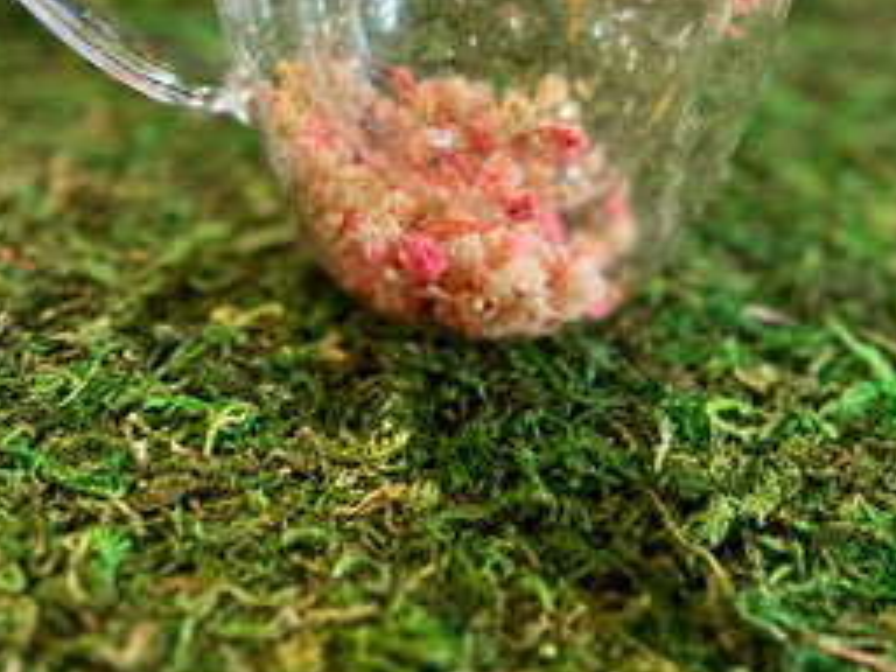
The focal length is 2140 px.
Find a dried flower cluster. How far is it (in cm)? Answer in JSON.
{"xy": [453, 197], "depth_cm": 29.7}
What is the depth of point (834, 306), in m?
0.332
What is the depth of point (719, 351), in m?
0.316
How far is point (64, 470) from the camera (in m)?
0.283
